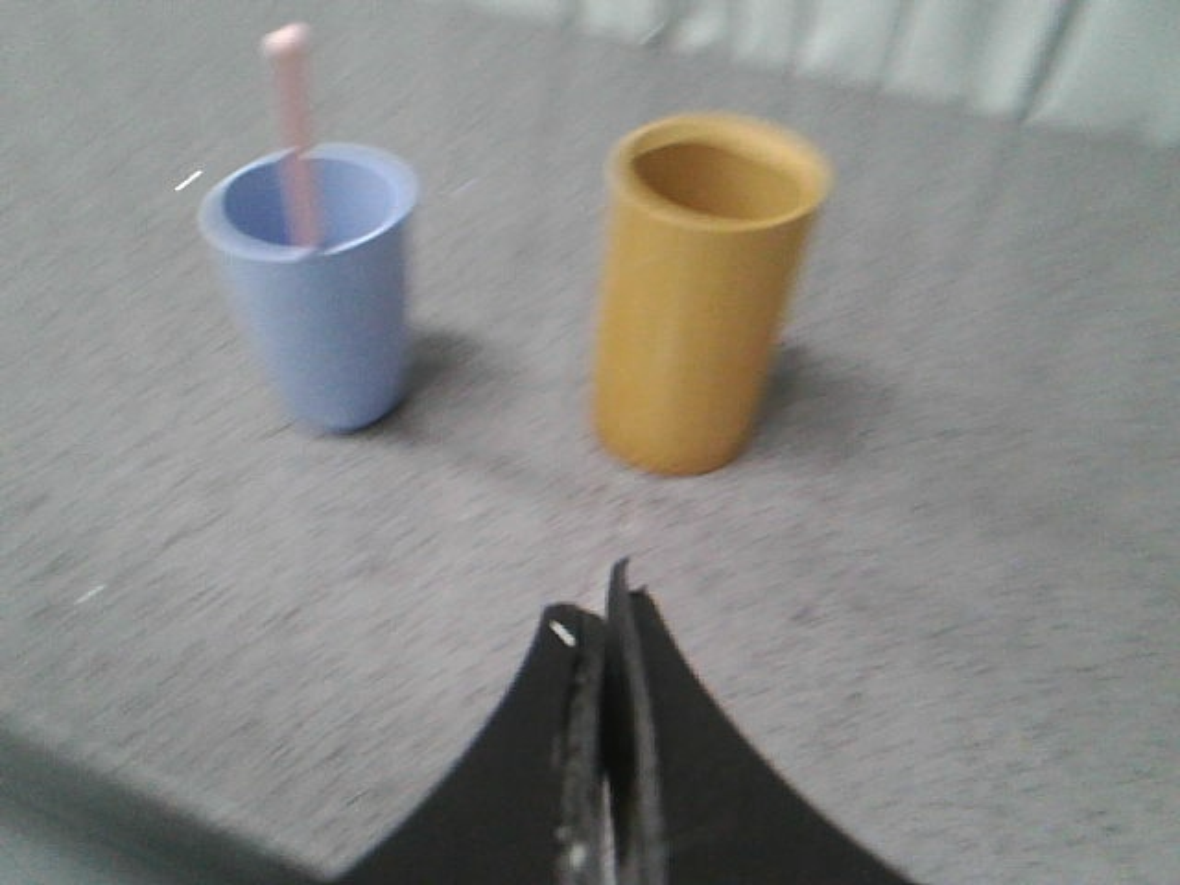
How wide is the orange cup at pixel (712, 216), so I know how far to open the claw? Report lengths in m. 0.075 m
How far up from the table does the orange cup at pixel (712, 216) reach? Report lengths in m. 0.132 m
